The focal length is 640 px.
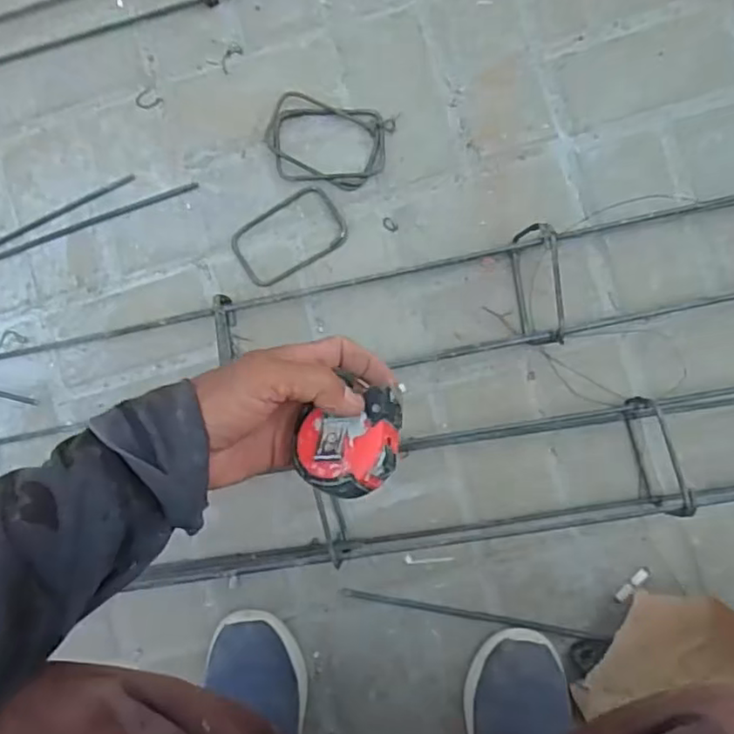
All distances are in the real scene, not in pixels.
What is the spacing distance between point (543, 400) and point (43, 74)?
70.2 cm

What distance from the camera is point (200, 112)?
0.737 m

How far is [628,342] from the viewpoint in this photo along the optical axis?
27.40 inches

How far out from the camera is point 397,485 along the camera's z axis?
0.714m

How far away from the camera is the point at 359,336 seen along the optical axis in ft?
2.401

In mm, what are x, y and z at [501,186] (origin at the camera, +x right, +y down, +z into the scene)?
(150, -202, 710)

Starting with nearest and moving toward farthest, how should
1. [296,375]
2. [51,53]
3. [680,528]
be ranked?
[296,375] → [680,528] → [51,53]

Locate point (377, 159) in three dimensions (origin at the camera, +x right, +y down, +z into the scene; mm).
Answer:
(12, -235, 719)

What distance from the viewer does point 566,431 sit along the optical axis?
0.696 metres

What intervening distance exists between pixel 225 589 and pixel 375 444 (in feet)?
1.400

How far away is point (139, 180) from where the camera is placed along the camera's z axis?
743 millimetres

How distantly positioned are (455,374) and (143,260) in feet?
1.264

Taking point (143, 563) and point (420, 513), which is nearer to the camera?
point (143, 563)

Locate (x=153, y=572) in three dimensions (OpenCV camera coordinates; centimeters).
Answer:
(-23.6, 22.7, 70.4)

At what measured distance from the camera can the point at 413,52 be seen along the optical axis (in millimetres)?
714

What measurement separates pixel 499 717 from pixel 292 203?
0.599 meters

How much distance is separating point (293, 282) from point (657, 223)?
0.409m

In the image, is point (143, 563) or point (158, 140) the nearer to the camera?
point (143, 563)

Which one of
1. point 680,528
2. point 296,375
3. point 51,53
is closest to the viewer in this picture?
point 296,375

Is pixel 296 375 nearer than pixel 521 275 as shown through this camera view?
Yes

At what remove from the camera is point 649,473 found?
0.692 m

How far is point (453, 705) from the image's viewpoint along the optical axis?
0.721m

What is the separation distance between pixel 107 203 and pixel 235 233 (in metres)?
0.157
